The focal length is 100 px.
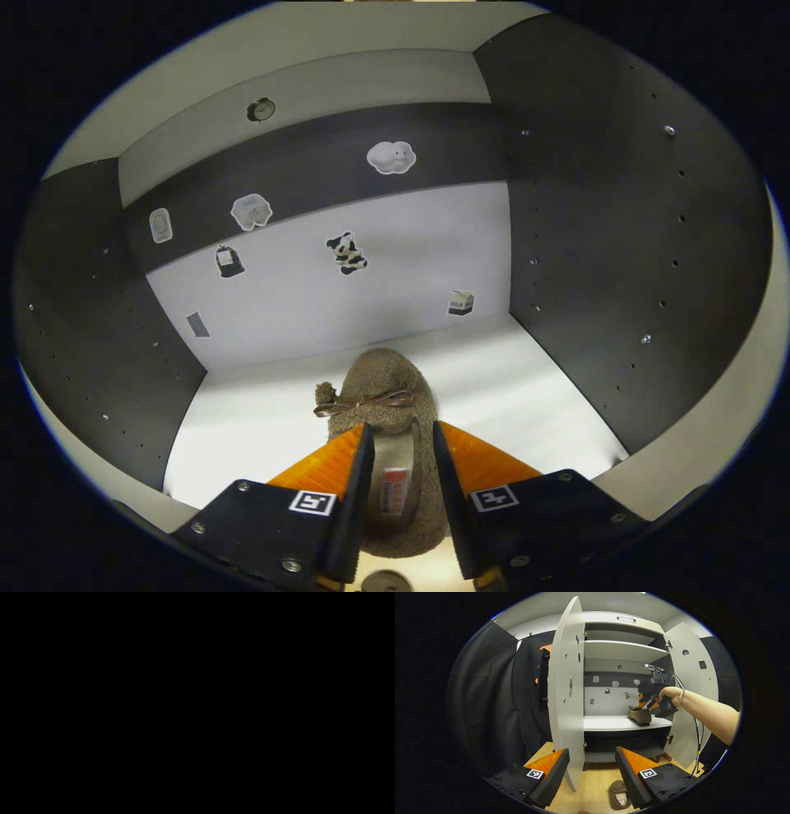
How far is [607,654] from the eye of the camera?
530mm

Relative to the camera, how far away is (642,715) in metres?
0.384

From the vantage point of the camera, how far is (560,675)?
141 mm

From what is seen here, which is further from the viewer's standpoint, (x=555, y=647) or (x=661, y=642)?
(x=661, y=642)

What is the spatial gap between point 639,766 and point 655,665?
723mm

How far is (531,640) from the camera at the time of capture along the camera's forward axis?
78.2 cm

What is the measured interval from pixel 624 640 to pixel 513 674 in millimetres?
1053

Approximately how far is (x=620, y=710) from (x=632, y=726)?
0.923 ft

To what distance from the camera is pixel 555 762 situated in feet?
0.319

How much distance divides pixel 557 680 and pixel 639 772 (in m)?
0.161

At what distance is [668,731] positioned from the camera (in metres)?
0.398

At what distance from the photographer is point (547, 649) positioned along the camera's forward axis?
78.7cm

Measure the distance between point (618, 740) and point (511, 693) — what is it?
39.82 inches

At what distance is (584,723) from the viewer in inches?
18.64

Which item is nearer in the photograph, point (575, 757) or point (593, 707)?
point (575, 757)

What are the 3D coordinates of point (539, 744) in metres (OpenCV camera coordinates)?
(-0.577, 0.505, 0.896)

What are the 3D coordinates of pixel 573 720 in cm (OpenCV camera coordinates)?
(-4.4, 4.4, 22.0)

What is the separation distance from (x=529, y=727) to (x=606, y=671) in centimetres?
92.4

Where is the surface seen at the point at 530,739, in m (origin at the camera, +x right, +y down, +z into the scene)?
(-0.643, 0.423, 0.825)

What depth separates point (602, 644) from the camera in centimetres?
40.9

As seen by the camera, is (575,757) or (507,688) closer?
(575,757)

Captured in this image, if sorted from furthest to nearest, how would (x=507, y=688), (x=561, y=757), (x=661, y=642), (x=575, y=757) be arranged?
(x=507, y=688) > (x=661, y=642) > (x=575, y=757) > (x=561, y=757)

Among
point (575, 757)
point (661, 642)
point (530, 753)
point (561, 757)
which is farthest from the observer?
point (530, 753)
